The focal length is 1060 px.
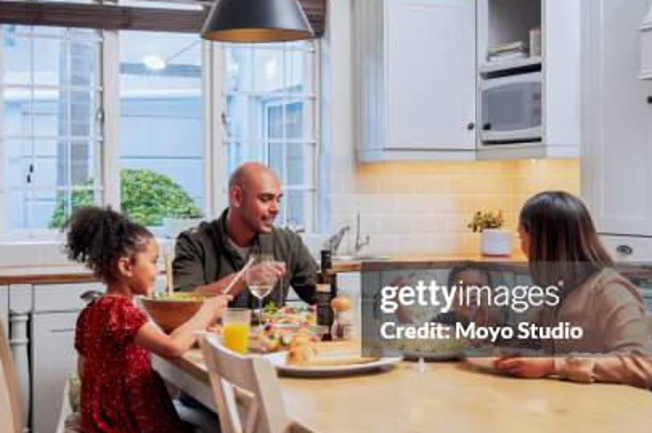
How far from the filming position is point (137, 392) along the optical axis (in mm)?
2789

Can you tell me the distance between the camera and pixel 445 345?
2.80m

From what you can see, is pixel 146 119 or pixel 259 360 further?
pixel 146 119

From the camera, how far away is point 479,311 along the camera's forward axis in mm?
2945

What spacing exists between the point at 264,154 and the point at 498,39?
4.55ft

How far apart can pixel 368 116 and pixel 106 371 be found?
9.99 ft

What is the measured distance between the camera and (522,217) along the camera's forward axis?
9.01 feet

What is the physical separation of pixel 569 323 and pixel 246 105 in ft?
10.9

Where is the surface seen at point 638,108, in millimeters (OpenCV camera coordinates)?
(1374, -478, 4740)

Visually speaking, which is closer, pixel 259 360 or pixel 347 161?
pixel 259 360

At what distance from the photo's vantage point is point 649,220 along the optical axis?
184 inches

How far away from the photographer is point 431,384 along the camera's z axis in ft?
8.13

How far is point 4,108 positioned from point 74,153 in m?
0.41

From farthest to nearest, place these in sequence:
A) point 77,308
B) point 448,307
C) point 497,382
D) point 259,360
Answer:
point 77,308 > point 448,307 > point 497,382 > point 259,360

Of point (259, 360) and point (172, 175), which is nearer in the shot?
point (259, 360)

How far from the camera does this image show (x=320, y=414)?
7.01ft

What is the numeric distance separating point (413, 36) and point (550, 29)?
0.69 meters

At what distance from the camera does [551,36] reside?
5.19m

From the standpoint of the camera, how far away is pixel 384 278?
548cm

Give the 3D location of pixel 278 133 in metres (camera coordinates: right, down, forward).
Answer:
(-0.26, -0.45, 5.73)

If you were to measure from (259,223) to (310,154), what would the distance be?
198cm

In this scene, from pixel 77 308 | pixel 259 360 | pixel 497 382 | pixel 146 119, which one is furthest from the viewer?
pixel 146 119

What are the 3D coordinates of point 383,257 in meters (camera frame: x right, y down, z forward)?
(0.30, 0.21, 5.56)
